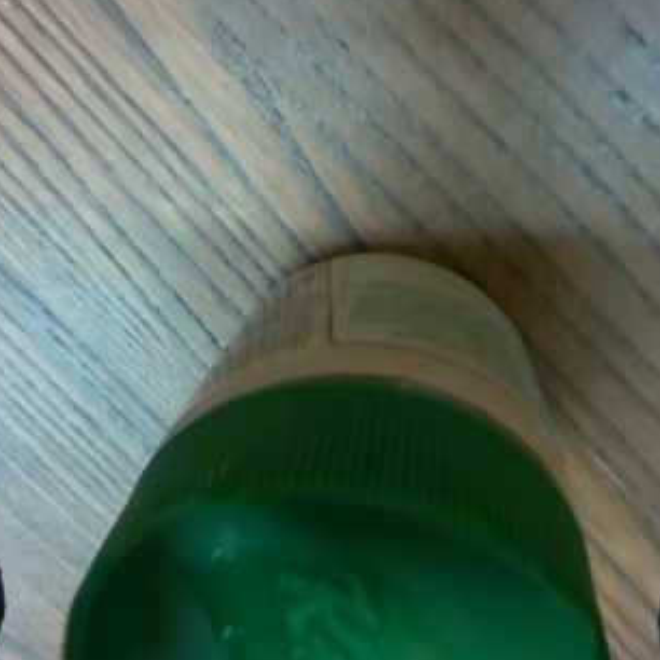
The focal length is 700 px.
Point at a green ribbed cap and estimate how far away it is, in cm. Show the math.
Location: (337, 581)
Edges: (100, 554), (585, 554)
Size in the image = 585 − 100 = 485 px
Physical size ≈ 5.4 cm
Depth = focal length × physical size ÷ size in the image = 700 × 5.4 ÷ 485 = 7.8 cm
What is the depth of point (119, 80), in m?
0.14
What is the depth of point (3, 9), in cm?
13.8
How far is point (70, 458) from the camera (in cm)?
17.8
